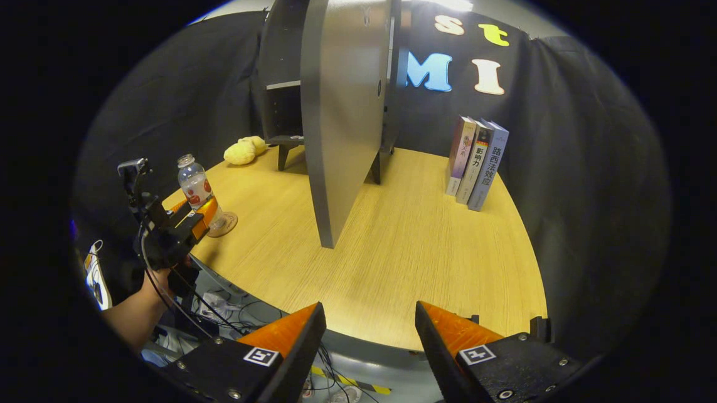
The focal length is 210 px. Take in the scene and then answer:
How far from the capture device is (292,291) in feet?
0.906

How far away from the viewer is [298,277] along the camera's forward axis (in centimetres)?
29.8

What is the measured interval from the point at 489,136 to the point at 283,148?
1.867ft

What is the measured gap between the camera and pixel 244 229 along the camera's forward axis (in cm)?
39.1

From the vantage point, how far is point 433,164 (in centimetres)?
68.9

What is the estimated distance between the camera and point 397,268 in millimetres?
317

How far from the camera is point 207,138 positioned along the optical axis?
79.2 centimetres

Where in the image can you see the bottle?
(194, 186)

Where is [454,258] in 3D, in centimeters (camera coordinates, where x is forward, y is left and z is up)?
(33.0, -17.9, -11.9)

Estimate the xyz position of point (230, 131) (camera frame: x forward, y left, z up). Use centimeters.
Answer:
(88.1, 70.5, 44.6)

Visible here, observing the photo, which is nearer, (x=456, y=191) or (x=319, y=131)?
(x=319, y=131)

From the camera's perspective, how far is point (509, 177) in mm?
802

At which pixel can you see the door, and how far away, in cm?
(344, 111), 16.9 cm

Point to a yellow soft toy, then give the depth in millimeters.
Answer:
(243, 150), 594 millimeters

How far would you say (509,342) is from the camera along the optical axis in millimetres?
50

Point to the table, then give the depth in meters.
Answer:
(406, 255), 0.342 meters

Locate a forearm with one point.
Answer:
(137, 305)

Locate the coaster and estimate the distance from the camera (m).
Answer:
(227, 226), 0.386 m

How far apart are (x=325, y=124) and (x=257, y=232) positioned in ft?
1.116

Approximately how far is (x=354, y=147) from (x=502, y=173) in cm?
97.3

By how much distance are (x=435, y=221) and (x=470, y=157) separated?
199 millimetres

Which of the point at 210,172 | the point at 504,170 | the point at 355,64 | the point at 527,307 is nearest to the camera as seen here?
the point at 355,64

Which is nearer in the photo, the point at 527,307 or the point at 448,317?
the point at 448,317
